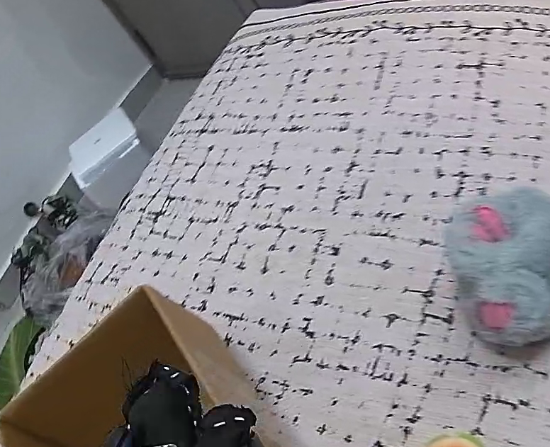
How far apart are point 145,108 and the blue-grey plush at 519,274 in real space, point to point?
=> around 1572 millimeters
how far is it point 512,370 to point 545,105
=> around 234 millimeters
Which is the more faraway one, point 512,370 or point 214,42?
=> point 214,42
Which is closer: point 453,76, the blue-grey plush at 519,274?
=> the blue-grey plush at 519,274
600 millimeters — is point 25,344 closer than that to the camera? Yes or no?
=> no
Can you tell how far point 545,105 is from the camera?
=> around 395 millimeters
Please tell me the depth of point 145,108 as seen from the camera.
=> around 1675 millimeters
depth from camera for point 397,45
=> around 510 millimeters
